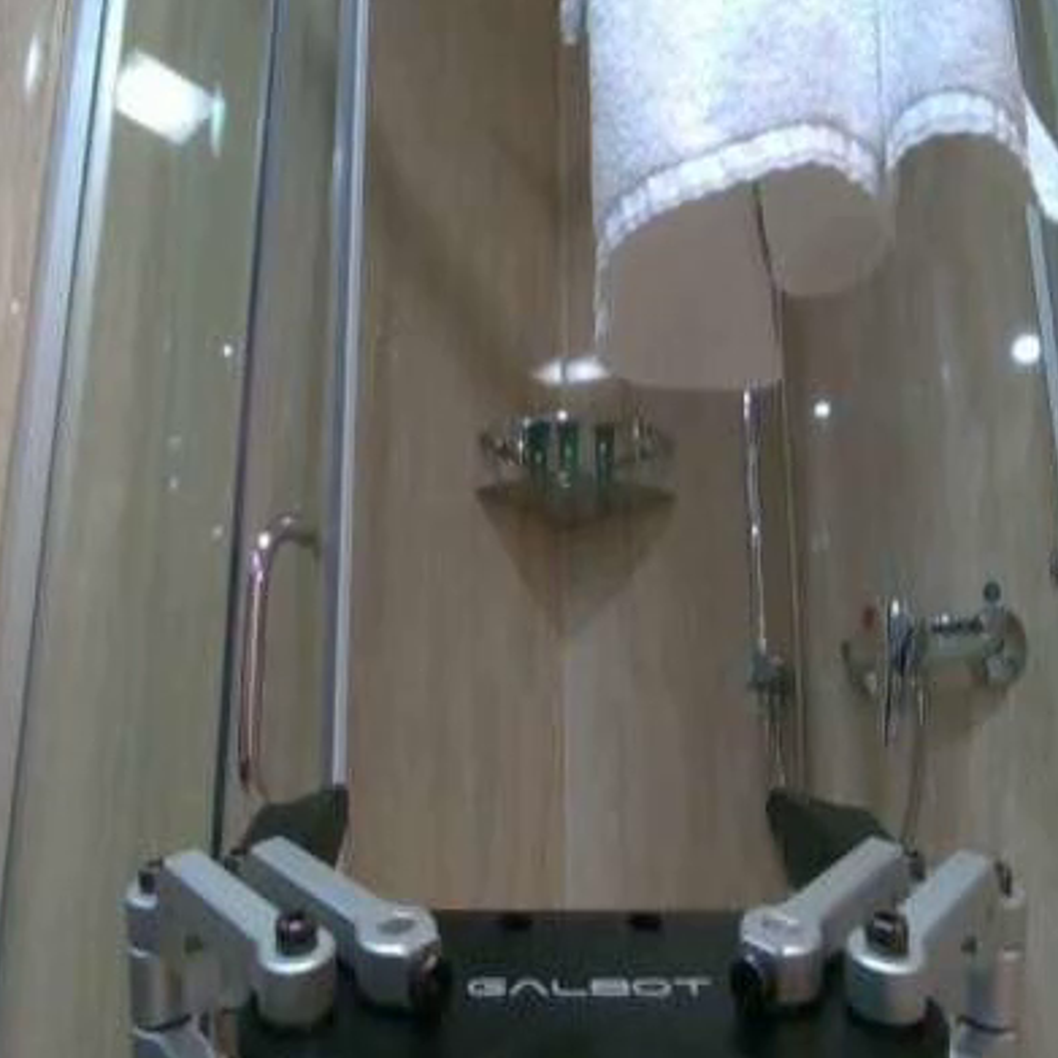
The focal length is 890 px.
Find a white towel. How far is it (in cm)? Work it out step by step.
Position in the image: (796, 20)
Endpoints: (594, 129), (1022, 84)
Span in pixels = sqrt((1022 - 594)^2 + (129 - 84)^2) = 430 px
Real span: about 19.3 cm
Depth = focal length * real span / span in pixels = 890 * 19.3 / 430 = 39.9 cm
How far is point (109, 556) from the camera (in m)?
0.890
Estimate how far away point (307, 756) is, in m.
0.547
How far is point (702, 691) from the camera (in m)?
1.295
